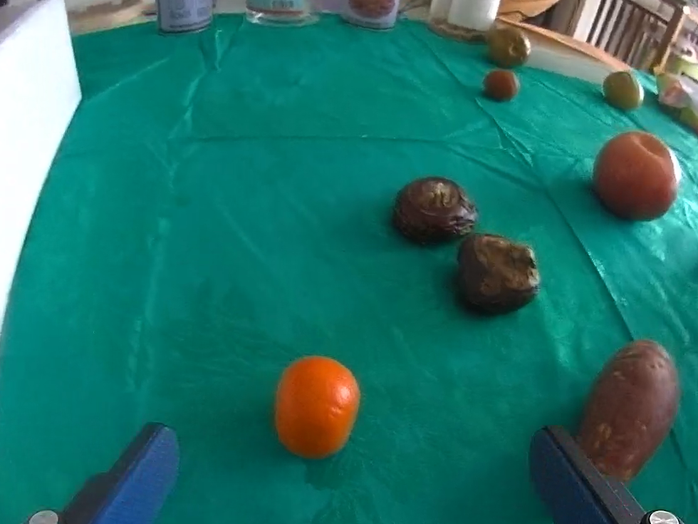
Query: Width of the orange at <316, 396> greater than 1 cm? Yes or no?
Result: Yes
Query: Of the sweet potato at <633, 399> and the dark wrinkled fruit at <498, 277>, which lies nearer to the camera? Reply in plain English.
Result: Looking at the sweet potato at <633, 399> and the dark wrinkled fruit at <498, 277>, what sits nearer the lens is the sweet potato.
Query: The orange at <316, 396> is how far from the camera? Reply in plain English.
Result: Measured from the camera, the orange at <316, 396> is 13.4 cm away.
